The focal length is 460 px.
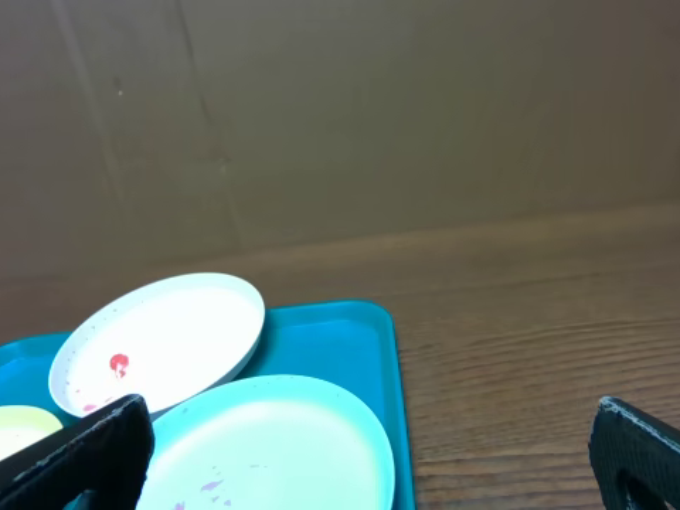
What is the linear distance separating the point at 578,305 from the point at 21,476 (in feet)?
1.441

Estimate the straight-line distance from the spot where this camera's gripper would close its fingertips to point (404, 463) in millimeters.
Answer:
217

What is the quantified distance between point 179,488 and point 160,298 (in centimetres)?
22.7

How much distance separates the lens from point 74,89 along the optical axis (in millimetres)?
577

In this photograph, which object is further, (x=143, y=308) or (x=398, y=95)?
(x=398, y=95)

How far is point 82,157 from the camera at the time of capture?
61.2cm

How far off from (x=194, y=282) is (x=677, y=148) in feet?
2.031

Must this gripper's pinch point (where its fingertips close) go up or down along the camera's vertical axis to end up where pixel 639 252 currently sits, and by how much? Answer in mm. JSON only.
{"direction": "up", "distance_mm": 37}

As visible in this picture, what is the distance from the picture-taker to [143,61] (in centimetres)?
56.0

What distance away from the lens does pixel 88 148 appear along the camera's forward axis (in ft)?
1.990

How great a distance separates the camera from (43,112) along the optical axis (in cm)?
59.0

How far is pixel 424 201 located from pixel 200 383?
366 mm

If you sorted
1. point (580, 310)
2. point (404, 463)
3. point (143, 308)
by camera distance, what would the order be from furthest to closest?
point (143, 308), point (580, 310), point (404, 463)

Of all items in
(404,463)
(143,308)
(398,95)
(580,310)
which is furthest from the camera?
(398,95)

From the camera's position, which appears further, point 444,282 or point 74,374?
point 444,282

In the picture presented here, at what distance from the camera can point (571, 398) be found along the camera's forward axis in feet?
1.044

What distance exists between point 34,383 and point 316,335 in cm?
26.5

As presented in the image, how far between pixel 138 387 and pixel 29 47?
0.437 metres

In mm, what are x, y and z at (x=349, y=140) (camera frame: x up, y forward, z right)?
(145, 586, 12)

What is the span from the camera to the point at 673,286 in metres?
0.413

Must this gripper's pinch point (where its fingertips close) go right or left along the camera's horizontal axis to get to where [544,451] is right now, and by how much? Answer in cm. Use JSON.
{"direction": "right", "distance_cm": 12.5}

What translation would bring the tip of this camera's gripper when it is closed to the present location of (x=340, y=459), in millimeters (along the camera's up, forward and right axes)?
(-99, 205, -5)

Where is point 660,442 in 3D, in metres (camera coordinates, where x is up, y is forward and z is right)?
(-0.030, 0.070, 0.051)

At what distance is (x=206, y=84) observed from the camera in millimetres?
567

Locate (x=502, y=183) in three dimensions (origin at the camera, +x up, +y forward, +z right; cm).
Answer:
(9.5, 59.9, 21.6)

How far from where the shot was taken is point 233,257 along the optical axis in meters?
0.639

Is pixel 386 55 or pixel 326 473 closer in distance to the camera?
pixel 326 473
